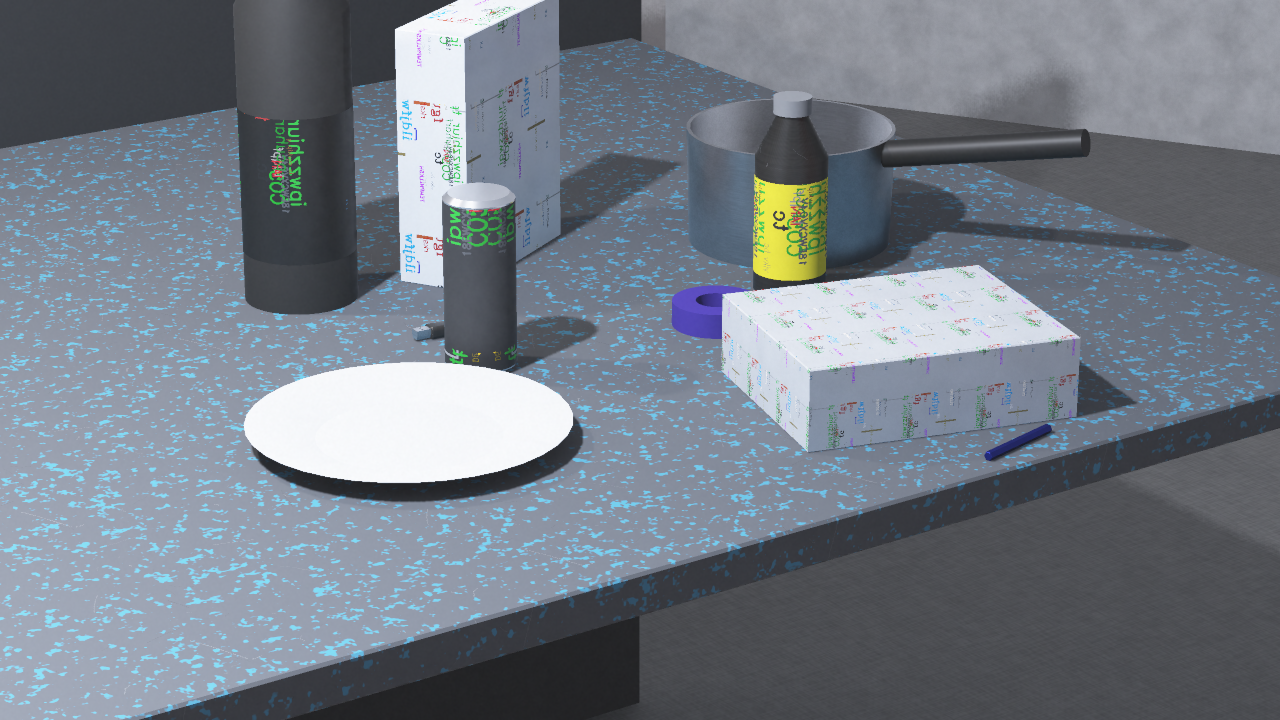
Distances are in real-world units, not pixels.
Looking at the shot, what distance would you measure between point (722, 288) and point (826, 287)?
144 mm

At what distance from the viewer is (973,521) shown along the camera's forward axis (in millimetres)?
3991

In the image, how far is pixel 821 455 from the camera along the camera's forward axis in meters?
2.20

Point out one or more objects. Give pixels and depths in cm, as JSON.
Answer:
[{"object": "plug", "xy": [429, 331], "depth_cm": 241.4}, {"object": "can", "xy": [480, 276], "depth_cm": 231.2}]

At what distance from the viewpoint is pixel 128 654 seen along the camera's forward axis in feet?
6.25

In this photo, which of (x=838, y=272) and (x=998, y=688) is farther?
(x=998, y=688)

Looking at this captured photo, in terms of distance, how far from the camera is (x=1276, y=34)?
5.41m

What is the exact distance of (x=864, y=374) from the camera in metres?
2.20

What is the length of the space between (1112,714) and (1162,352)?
1.17 metres

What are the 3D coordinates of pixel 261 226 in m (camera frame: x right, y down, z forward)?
(-0.288, -0.102, 2.452)

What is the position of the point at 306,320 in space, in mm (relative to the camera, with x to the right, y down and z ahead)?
(-254, -30, 2457)

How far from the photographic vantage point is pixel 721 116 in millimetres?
2675

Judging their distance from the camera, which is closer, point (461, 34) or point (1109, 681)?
point (461, 34)

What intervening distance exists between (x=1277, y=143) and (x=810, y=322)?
3.35 meters

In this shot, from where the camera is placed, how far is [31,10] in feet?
9.38

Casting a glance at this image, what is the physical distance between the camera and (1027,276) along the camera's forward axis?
2558mm

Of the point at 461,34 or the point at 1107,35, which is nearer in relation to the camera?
the point at 461,34

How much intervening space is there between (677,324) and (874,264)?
0.738 feet
